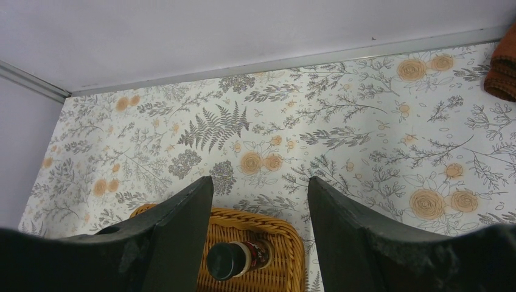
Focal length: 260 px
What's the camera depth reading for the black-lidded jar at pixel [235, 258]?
11.4 in.
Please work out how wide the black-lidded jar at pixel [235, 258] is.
1.4 in.
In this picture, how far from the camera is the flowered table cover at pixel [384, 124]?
15.3 in.
